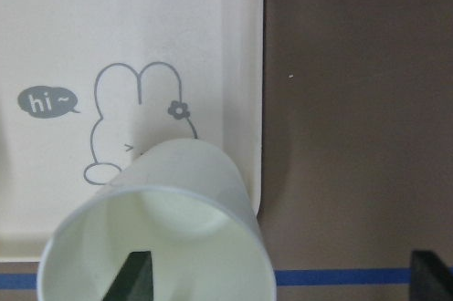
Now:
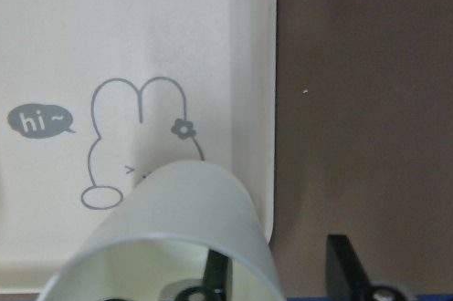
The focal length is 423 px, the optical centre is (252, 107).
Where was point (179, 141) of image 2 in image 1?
[174, 121]
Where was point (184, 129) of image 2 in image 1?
[179, 111]
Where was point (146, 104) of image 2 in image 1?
[145, 87]
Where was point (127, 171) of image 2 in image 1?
[126, 148]
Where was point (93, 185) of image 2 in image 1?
[95, 162]
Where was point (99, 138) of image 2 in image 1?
[101, 118]
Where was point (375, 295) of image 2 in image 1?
on the gripper
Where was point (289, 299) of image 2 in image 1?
[277, 272]
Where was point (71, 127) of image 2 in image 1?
[76, 107]
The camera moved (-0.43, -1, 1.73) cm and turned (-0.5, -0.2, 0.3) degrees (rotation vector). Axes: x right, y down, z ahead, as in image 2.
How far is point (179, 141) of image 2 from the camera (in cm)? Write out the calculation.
Match in image 1: (174, 121)
Lens distortion: small
Without the rotation = (174, 121) rotated by (0.5, 0.2, -0.3) degrees = (176, 118)
Parallax in y = 118 - 141 = -23 px
Pixels from centre = 118 - 107 = 11 px
Depth = (focal length × move down - pixels from centre × move ahead) / parallax = (423 × (-1) - 11 × 1.73) / (-23) = (-423 - 19.03) / (-23) = -442.03 / (-23) = 19.2 cm
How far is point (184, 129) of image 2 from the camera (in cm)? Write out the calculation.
Match in image 1: (179, 111)
Lens distortion: small
Without the rotation = (179, 111) rotated by (0.5, 0.2, -0.3) degrees = (181, 108)
Parallax in y = 108 - 129 = -21 px
Pixels from centre = 108 - 107 = 1 px
Depth = (focal length × move down - pixels from centre × move ahead) / parallax = (423 × (-1) - 1 × 1.73) / (-21) = (-423 - 1.73) / (-21) = -424.73 / (-21) = 20.2 cm
